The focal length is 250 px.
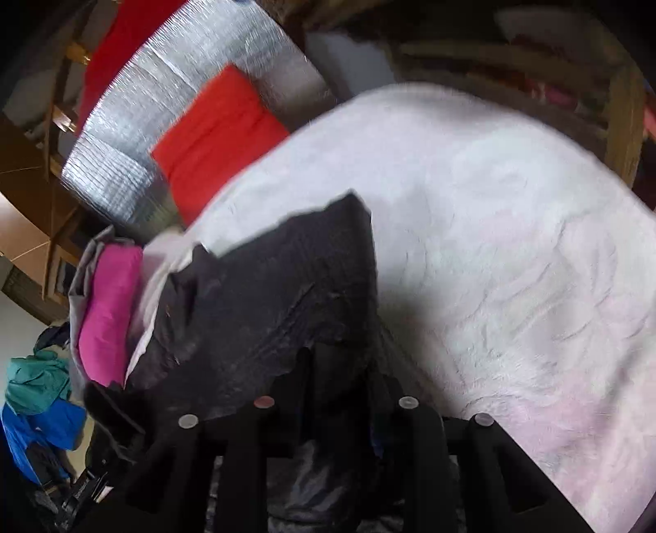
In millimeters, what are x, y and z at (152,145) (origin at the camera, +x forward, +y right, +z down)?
(602, -622, -495)

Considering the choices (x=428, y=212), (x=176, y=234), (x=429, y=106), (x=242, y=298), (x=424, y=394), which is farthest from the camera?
(x=176, y=234)

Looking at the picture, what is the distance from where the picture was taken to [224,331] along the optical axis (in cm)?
21.7

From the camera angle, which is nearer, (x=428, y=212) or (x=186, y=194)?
(x=428, y=212)

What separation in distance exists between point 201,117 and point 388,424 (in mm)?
816

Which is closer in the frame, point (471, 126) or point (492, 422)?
point (492, 422)

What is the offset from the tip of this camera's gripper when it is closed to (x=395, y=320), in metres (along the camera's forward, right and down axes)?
(0.036, 0.042, -0.015)

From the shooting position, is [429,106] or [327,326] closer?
[327,326]

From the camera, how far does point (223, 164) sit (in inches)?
21.63

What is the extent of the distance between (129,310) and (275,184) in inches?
17.25

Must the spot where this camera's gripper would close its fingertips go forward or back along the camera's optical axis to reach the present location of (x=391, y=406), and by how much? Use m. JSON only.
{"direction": "back", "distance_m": 0.051}

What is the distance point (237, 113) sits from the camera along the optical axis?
0.516 m

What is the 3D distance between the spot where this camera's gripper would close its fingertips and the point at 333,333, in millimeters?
13

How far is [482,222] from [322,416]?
0.169 meters

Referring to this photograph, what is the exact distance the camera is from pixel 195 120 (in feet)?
1.776

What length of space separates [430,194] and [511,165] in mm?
88

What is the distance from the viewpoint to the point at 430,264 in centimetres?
17.0

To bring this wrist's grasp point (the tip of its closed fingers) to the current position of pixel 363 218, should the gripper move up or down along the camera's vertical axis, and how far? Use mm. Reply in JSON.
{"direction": "up", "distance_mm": 84}

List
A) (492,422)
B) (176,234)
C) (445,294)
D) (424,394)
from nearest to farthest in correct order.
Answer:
(492,422) < (424,394) < (445,294) < (176,234)

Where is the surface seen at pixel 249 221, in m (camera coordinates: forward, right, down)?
(0.348, -0.120, -0.097)

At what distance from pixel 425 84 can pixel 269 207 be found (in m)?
0.357

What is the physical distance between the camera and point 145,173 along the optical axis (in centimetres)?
67.0

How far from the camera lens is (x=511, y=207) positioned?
150 mm

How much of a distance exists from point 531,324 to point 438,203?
0.123 m

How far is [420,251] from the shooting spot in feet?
0.586

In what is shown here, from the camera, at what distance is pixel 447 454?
0.173ft

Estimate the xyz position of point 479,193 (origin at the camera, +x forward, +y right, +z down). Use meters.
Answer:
(0.171, 0.121, -0.078)
